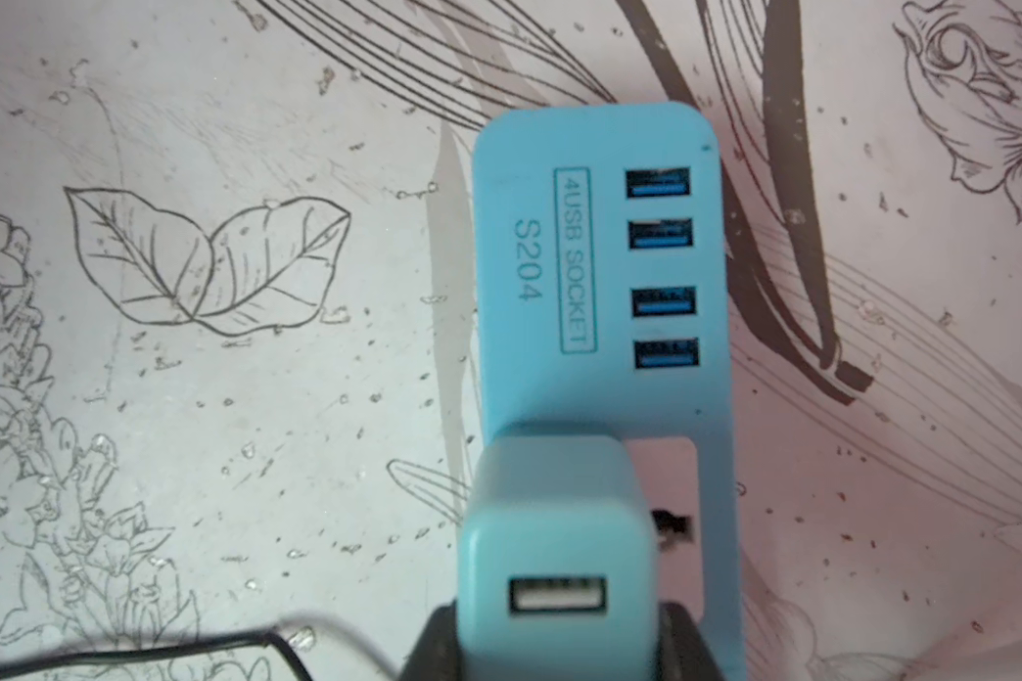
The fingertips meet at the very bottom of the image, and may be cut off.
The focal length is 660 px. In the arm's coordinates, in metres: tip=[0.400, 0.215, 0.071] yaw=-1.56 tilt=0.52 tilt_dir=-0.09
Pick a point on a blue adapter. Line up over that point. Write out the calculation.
Blue adapter: at (555, 539)
Where the gripper would land: (561, 646)
Gap right in the image: about -0.002 m
Gap up in the image: about 0.018 m
Image right, in the arm's axes = (cos(yaw), sin(yaw)) = (cos(-1.56), sin(-1.56)) = (0.011, -1.000)
Image up, in the arm's axes = (-sin(yaw), cos(yaw)) = (1.000, 0.011)
Move = gap right * image right + gap up * image up = -0.002 * (0.011, -1.000) + 0.018 * (1.000, 0.011) = (0.018, 0.002) m
Goal = tip + move = (0.400, 0.215) + (0.018, 0.002) = (0.418, 0.217) m
Distance to move = sqrt(0.018^2 + 0.002^2) = 0.018 m
Lined up already (within 0.02 m)? 0.018 < 0.02, so yes
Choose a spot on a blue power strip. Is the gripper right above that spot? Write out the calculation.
Blue power strip: at (600, 286)
Where the gripper would land: (561, 646)
Gap right in the image: about 0.009 m
Gap up in the image: about 0.049 m
Image right, in the arm's axes = (cos(yaw), sin(yaw)) = (cos(-1.56), sin(-1.56)) = (0.011, -1.000)
Image up, in the arm's axes = (-sin(yaw), cos(yaw)) = (1.000, 0.011)
Move = gap right * image right + gap up * image up = 0.009 * (0.011, -1.000) + 0.049 * (1.000, 0.011) = (0.049, -0.008) m
Goal = tip + move = (0.400, 0.215) + (0.049, -0.008) = (0.449, 0.207) m
Distance to move = sqrt(0.049^2 + (-0.008)^2) = 0.050 m
Lined up (within 0.02 m)? 0.050 >= 0.02, so no
